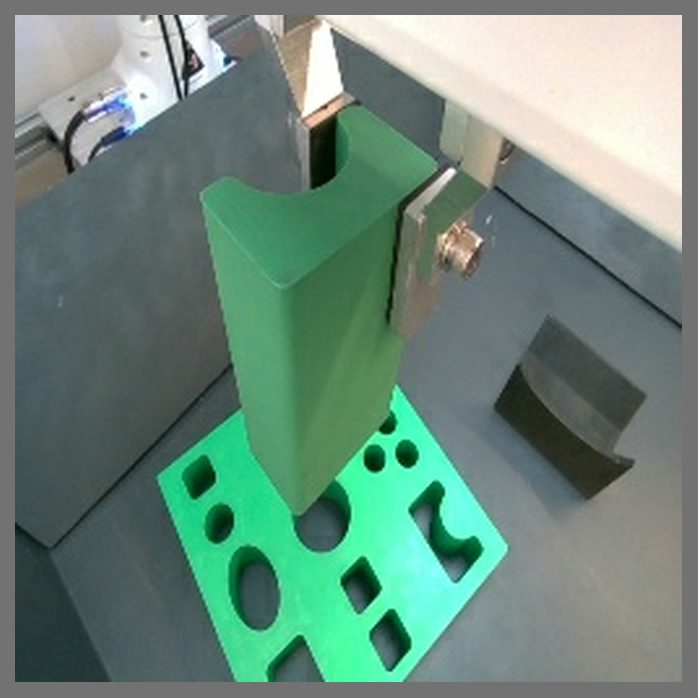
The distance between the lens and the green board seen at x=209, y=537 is 36.8 centimeters.
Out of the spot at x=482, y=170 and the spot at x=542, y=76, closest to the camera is the spot at x=542, y=76.
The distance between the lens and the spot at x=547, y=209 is 58.1 centimeters.
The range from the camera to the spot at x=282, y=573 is 34.5 centimeters.
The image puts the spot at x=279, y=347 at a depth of 11.7 centimeters.
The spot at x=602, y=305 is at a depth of 53.2 centimeters.
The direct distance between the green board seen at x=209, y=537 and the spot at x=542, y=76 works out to 37.6 centimeters.
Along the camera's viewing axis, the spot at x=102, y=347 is 33.8 centimeters out.
